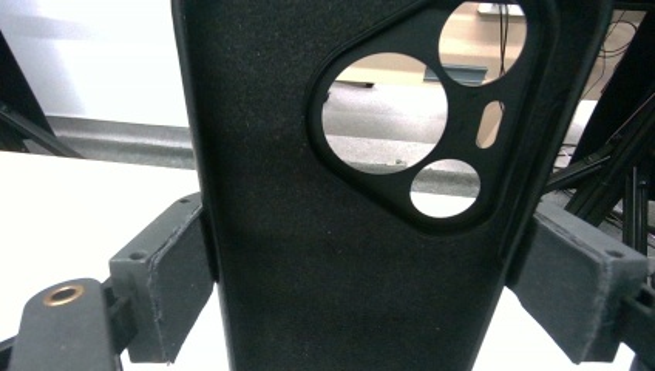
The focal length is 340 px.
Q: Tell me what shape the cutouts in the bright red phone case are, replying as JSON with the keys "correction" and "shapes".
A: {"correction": "The phone case is black, not bright red.", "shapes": ["round", "elongated oval"]}
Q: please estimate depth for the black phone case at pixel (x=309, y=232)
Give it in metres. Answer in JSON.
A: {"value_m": 0.077}
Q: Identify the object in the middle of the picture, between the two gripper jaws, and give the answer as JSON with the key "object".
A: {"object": "phone case"}
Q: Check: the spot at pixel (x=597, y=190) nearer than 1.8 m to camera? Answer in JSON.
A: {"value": true}
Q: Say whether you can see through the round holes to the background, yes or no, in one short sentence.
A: Yes, the background shows through the round holes.
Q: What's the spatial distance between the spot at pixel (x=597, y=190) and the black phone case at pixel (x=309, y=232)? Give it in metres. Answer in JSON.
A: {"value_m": 1.264}
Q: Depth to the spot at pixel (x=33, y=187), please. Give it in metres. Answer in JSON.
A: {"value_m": 0.344}
